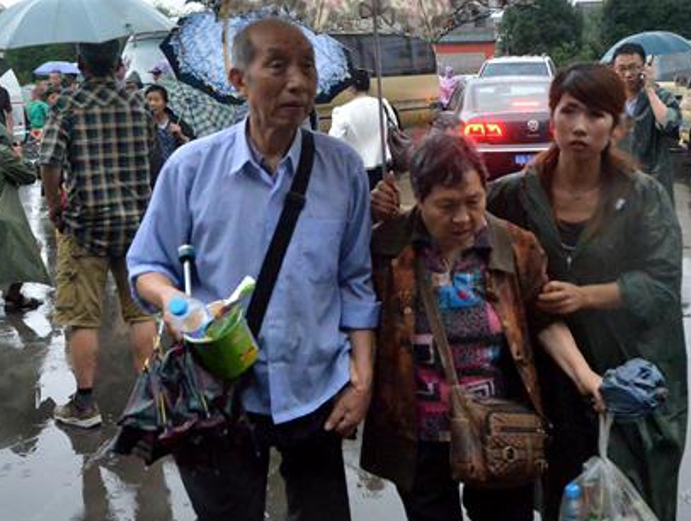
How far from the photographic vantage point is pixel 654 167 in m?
5.20

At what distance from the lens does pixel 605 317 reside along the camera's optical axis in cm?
278

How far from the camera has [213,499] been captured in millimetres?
2586

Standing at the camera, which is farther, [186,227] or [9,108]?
[9,108]

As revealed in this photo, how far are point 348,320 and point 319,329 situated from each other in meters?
0.09

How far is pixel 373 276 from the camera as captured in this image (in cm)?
275

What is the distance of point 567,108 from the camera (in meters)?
2.75

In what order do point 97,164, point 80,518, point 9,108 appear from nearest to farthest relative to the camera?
point 80,518 → point 97,164 → point 9,108

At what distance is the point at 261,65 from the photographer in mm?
2556

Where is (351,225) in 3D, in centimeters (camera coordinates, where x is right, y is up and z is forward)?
(2, 9, 268)

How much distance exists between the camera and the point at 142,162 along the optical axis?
16.7ft

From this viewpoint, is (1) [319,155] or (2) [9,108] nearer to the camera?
(1) [319,155]

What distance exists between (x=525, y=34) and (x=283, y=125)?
167ft

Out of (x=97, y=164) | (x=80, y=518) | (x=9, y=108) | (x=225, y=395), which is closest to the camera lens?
(x=225, y=395)

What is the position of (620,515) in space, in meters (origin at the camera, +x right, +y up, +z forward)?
(0.68, -0.63, 2.59)

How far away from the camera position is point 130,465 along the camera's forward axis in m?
4.72

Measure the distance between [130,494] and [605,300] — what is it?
2.48 m

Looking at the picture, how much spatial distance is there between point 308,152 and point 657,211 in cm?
93

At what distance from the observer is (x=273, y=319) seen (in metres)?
2.57

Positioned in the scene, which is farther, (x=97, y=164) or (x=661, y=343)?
(x=97, y=164)

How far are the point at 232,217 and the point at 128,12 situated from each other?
10.6 ft

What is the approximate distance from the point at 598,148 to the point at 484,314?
1.76ft

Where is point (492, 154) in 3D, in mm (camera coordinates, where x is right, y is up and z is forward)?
(1803, 1300, 12893)
